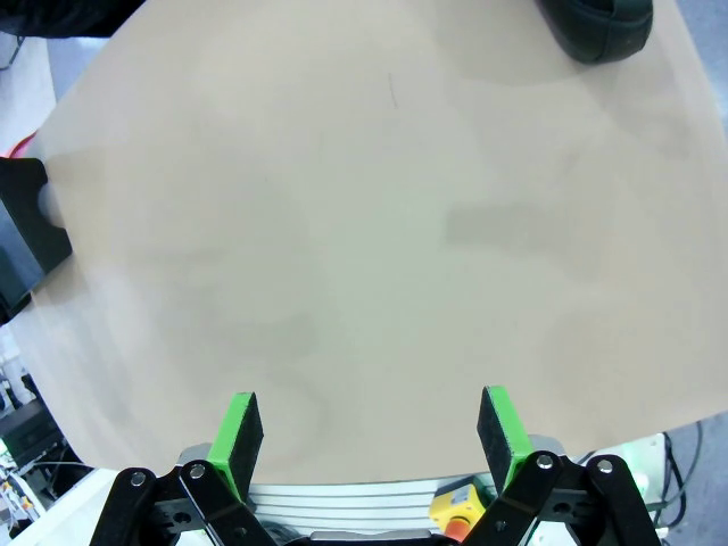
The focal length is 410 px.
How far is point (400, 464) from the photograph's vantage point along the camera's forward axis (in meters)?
0.405

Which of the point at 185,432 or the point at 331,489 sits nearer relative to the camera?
the point at 185,432

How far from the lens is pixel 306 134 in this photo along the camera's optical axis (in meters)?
0.326

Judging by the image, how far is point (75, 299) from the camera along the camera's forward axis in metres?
0.526

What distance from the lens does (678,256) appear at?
0.833 feet

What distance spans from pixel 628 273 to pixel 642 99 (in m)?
0.133

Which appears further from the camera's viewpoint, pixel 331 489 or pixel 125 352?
pixel 331 489

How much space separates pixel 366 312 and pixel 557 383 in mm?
179

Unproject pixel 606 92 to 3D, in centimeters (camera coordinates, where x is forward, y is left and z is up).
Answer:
(23.8, -17.4, 13.6)

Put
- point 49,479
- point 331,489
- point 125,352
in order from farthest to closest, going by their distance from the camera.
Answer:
point 49,479 → point 331,489 → point 125,352

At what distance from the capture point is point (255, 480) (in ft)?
1.643

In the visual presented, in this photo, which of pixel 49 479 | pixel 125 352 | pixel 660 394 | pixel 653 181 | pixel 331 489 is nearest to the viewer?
pixel 653 181

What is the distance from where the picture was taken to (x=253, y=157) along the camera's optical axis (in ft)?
1.146

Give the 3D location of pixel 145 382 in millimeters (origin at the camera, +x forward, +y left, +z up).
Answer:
(517, 312, -143)

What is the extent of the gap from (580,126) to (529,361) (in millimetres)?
192

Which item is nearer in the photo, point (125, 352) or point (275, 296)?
point (275, 296)

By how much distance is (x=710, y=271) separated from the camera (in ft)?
0.805

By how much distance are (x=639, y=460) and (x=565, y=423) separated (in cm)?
24.3

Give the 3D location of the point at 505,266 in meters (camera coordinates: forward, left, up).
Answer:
(0.306, -0.109, 0.012)

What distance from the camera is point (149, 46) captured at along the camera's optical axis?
347 millimetres

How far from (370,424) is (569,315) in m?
0.220

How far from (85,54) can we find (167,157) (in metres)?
1.827

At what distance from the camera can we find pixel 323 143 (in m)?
0.324
